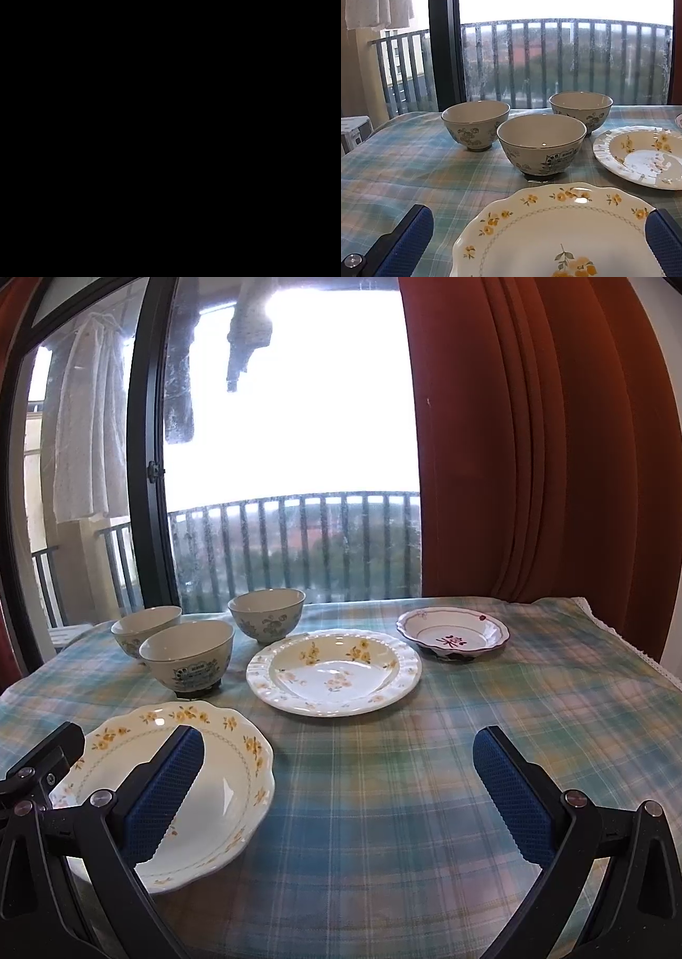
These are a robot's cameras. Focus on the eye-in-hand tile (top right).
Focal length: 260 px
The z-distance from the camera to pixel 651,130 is 16 in.
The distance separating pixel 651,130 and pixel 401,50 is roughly 95 in.
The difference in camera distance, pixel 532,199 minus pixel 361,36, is -69 in.
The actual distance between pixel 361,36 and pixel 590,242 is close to 103 in.
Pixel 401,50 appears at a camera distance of 88 in.
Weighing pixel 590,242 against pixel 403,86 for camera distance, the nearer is pixel 590,242.
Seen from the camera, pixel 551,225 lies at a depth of 10 in.
